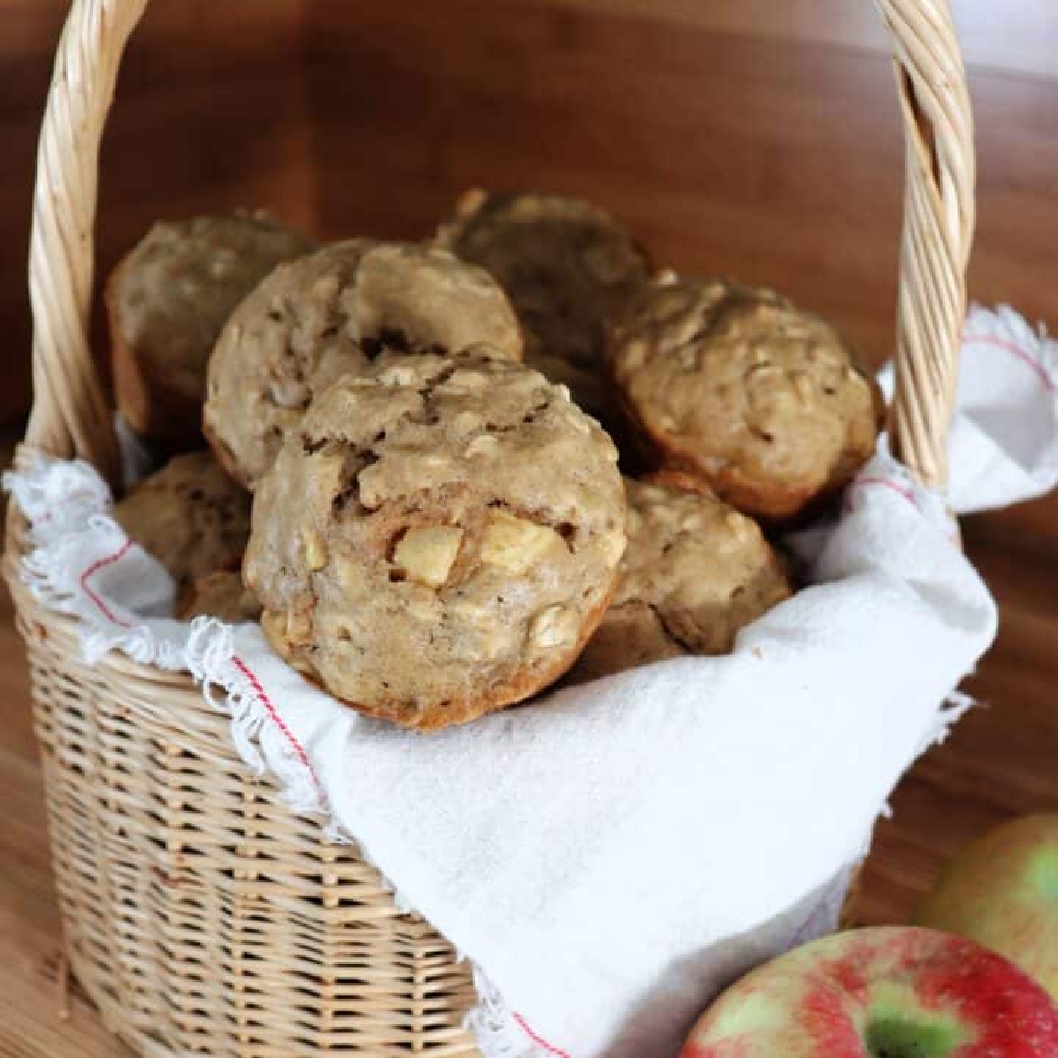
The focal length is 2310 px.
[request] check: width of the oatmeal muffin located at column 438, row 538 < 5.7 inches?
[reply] yep
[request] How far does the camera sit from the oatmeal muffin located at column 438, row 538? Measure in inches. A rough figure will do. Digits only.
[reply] 17
